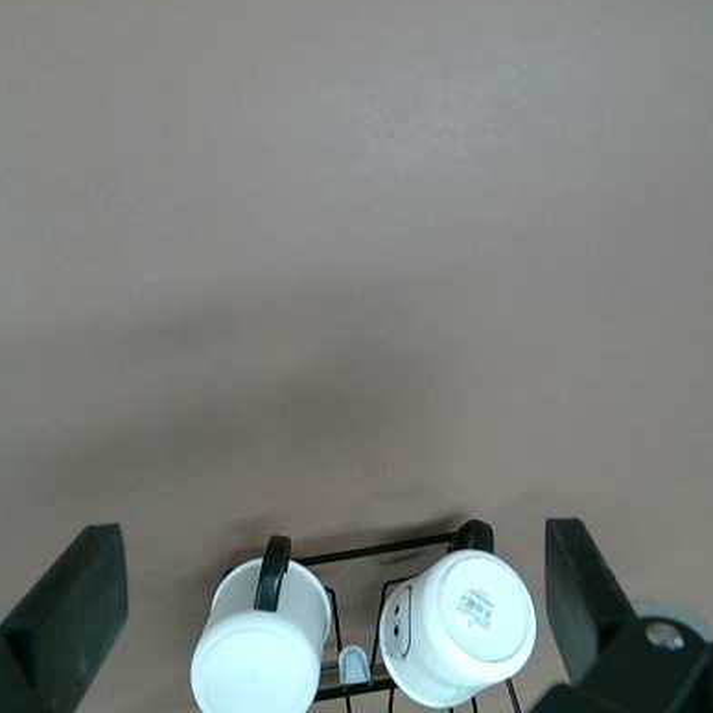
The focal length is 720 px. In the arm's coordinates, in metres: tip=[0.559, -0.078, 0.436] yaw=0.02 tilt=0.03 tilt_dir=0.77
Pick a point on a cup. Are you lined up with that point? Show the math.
Cup: pixel (258, 653)
Where the gripper would land: (354, 296)
Error right in the image: about -0.066 m
Error up in the image: about -0.221 m
Image right, in the arm's axes = (cos(yaw), sin(yaw)) = (cos(0.02), sin(0.02)) = (1.000, 0.020)
Image up, in the arm's axes = (-sin(yaw), cos(yaw)) = (-0.020, 1.000)
Move = error right * image right + error up * image up = -0.066 * (1.000, 0.020) + (-0.221) * (-0.020, 1.000) = (-0.062, -0.222) m
Target = tip + move = (0.559, -0.078) + (-0.062, -0.222) = (0.497, -0.300) m
Distance to move = sqrt((-0.062)^2 + (-0.222)^2) = 0.230 m
Lined up (within 0.02 m)? 0.230 >= 0.02, so no
